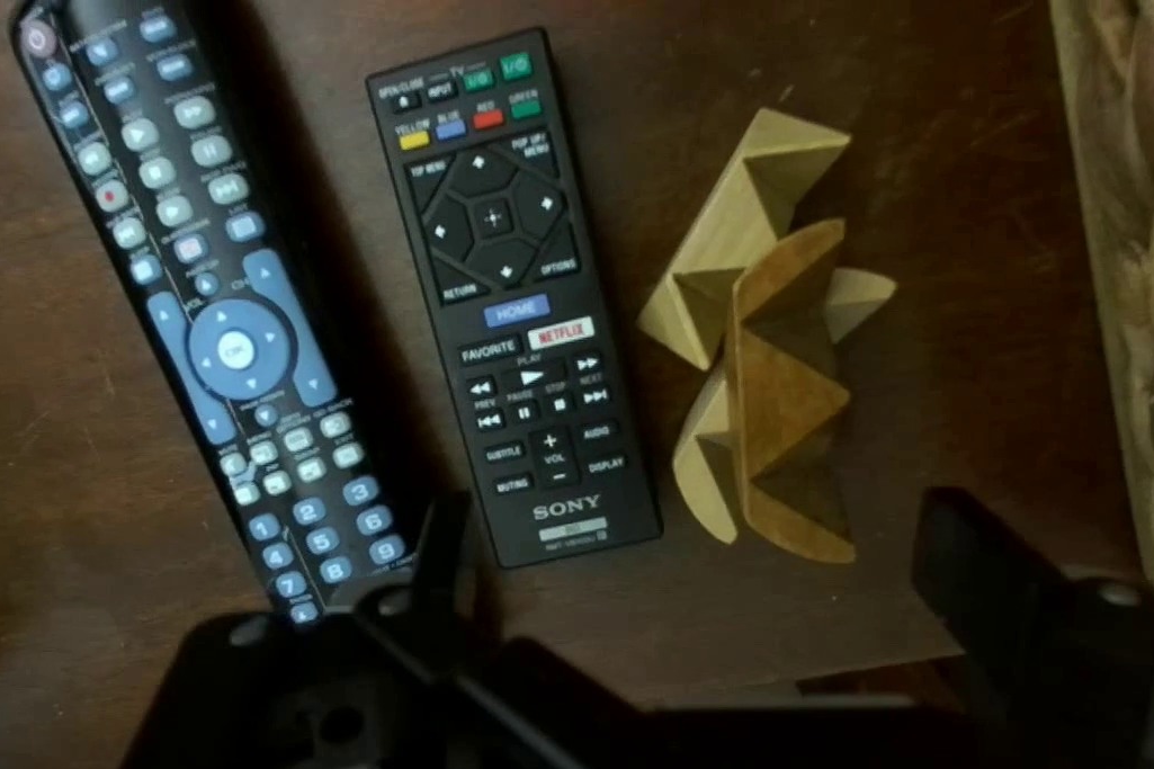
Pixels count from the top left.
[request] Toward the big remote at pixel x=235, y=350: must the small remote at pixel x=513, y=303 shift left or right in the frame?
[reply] Left
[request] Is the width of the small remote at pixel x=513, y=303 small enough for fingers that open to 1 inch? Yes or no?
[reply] No
